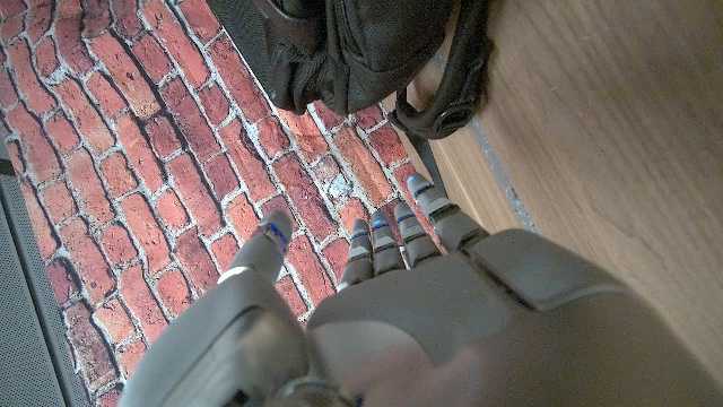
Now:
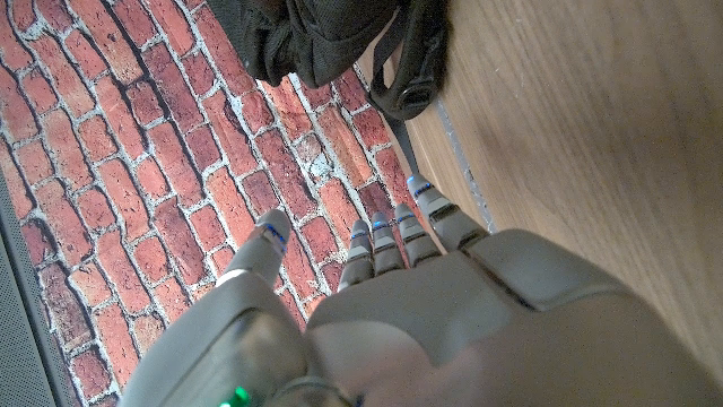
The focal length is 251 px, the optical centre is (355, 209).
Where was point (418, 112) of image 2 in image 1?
[452, 131]
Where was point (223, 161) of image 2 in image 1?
[241, 188]
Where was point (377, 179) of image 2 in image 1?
[398, 196]
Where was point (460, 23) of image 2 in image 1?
[504, 41]
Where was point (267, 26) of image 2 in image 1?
[301, 59]
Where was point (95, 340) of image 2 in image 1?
[120, 379]
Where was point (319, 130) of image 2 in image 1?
[335, 151]
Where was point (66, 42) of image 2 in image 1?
[87, 84]
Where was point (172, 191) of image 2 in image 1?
[192, 221]
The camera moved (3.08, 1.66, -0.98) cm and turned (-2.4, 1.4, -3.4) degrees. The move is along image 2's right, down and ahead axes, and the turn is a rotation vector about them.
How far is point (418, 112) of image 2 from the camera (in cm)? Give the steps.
Match in image 1: (452, 131)
Lens distortion: small, but non-square pixels can throw off triangulation
Depth ≈ 26.6 cm
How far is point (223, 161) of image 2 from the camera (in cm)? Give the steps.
Match in image 1: (241, 188)
Lens distortion: small
Without the rotation = (241, 188) rotated by (2.4, -1.4, 3.4) degrees = (235, 170)
Shift in x = 235 − 223 = 12 px
Pixels from centre = 235 − 355 = -120 px
Depth = (focal length × move right − pixels from centre × move ahead) / shift = (251 × 3.08 − (-120) × (-0.98)) / 12 = (773.08 − 117.6) / 12 = 655.48 / 12 = 54.6 cm
